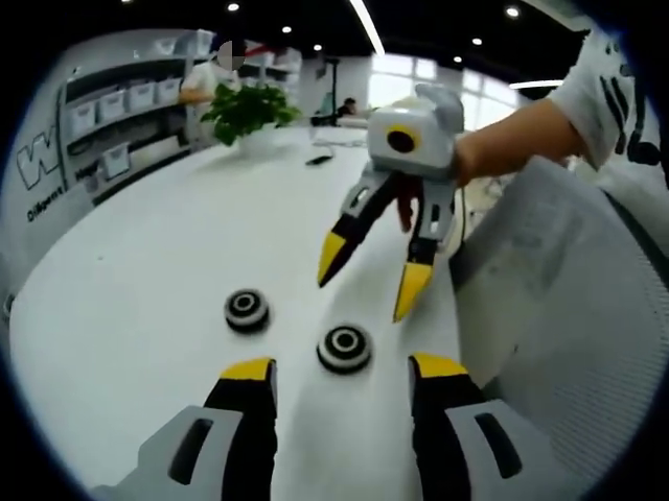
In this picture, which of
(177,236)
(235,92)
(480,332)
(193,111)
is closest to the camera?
(480,332)

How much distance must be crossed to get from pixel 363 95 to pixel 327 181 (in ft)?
14.99

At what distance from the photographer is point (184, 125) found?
72.72 inches

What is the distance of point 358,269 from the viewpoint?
0.26 metres

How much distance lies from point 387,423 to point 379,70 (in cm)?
517.3

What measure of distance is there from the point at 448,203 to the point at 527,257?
114 mm

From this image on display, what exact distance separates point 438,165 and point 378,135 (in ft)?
0.18

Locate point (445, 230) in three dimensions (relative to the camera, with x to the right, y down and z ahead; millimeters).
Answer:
(86, -22, 167)

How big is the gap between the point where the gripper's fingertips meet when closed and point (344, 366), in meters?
0.04

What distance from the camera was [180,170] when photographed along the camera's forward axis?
0.68 m

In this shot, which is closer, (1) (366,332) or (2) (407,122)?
(2) (407,122)

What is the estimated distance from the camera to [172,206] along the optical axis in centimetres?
40.4

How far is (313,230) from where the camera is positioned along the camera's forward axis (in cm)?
32.3

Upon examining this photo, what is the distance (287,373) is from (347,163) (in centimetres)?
61.8

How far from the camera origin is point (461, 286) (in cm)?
27.4

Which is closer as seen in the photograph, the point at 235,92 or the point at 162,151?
the point at 235,92

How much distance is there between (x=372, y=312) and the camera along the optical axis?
21.1cm

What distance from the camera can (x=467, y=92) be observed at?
3121 millimetres

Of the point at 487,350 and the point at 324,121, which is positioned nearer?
the point at 487,350

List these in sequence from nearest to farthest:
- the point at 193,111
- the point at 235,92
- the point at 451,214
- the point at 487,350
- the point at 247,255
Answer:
the point at 451,214
the point at 487,350
the point at 247,255
the point at 235,92
the point at 193,111

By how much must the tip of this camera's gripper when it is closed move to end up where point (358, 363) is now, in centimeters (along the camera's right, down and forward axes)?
(1.0, 2.1, 3.6)

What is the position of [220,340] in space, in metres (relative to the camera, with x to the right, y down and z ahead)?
(-0.110, 0.077, 0.172)

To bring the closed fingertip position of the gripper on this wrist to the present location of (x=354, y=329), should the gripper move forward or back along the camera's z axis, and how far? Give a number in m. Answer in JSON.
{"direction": "forward", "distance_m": 0.057}

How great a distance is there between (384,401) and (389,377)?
2.2 centimetres

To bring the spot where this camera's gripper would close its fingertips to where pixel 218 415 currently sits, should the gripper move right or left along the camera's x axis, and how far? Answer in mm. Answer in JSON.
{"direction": "left", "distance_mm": 44}

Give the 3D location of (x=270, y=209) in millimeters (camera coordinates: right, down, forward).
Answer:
(-124, -85, 377)

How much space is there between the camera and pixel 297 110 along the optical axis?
644mm
